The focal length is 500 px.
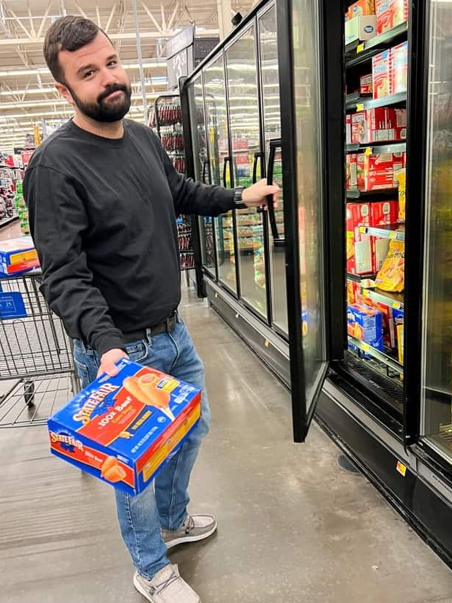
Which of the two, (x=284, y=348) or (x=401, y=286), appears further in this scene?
(x=284, y=348)

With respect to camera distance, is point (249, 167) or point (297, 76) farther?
point (249, 167)

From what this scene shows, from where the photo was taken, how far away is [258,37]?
11.1 feet

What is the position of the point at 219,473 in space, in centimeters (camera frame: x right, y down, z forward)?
(-3, 92, 266)

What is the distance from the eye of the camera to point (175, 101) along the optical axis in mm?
6604

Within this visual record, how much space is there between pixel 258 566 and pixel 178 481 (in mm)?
463

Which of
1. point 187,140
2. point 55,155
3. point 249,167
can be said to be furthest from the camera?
point 187,140

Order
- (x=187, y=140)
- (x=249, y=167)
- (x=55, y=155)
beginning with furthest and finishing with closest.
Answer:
(x=187, y=140)
(x=249, y=167)
(x=55, y=155)

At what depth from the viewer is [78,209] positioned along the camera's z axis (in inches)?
59.4

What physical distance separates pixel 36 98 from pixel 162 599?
2921cm

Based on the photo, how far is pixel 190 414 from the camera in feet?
4.68

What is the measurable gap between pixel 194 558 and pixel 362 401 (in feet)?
3.50

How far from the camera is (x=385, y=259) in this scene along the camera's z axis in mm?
2864

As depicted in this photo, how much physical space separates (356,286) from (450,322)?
0.99 m

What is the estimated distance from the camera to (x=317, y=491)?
2.43 metres

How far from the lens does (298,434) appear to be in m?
1.82

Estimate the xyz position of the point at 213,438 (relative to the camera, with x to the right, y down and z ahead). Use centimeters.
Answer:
(-7, 83, 301)

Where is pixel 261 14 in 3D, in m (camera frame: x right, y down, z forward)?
(0.23, -1.85, 3.24)

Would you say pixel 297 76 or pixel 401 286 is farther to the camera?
pixel 401 286

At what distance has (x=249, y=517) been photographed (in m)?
2.30

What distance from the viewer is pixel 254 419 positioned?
3209 millimetres

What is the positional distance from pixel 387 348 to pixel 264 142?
67.4 inches

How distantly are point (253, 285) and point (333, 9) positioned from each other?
9.44 ft
